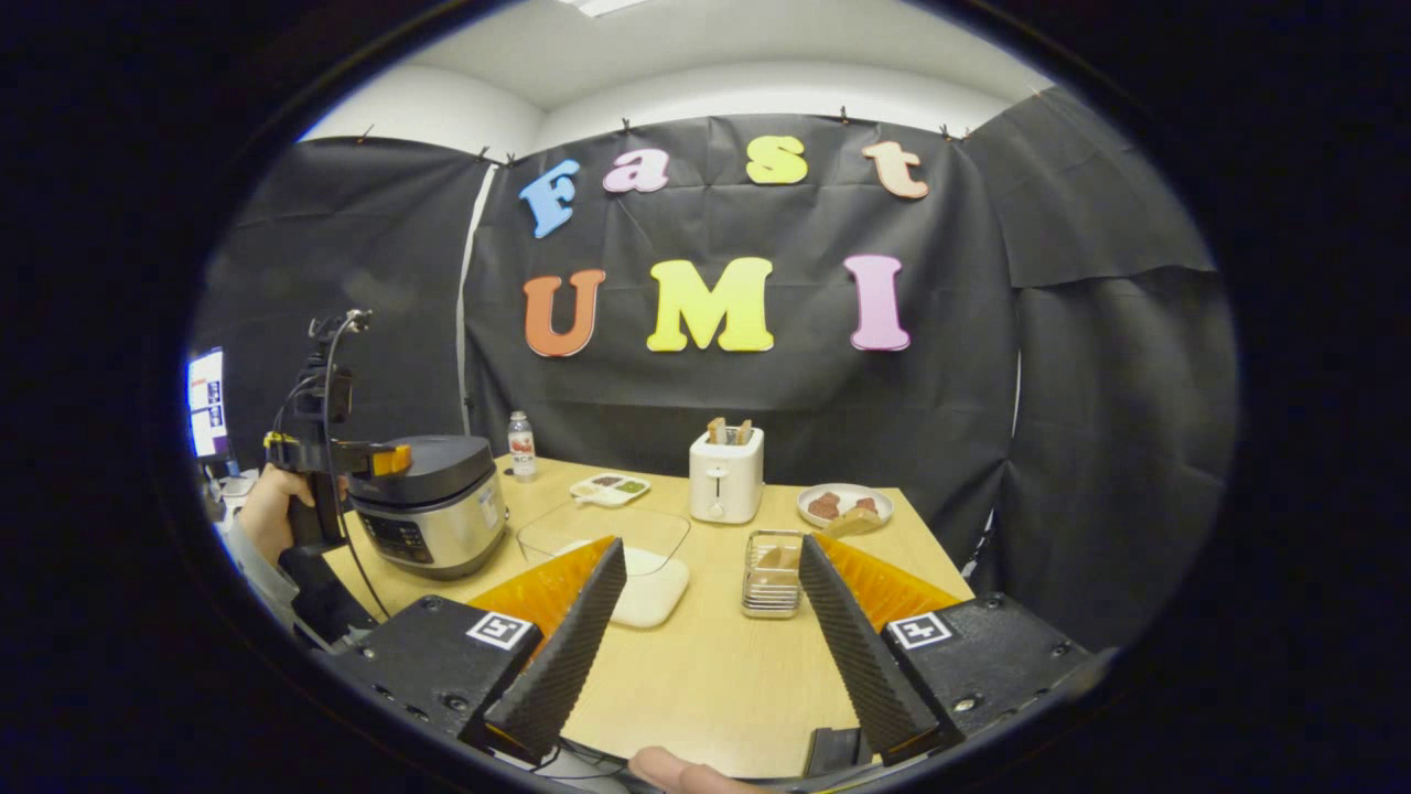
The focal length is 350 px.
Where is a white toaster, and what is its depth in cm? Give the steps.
Pixel: (722, 485)
Opposite edges: (688, 470), (763, 472)
Span in the image = sqrt((763 - 688)^2 + (472 - 470)^2) = 75 px
Actual span ≈ 13.8 cm
Distance from the camera = focal length * actual span / span in the image = 350 * 13.8 / 75 = 64.4 cm
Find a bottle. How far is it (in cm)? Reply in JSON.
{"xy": [518, 441], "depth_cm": 76.6}
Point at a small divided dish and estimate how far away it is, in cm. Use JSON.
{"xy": [611, 485], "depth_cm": 79.4}
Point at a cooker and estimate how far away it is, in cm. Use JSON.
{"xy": [430, 507], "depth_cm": 32.7}
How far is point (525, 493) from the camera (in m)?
0.720
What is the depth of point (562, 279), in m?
1.007
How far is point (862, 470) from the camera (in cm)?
89.2
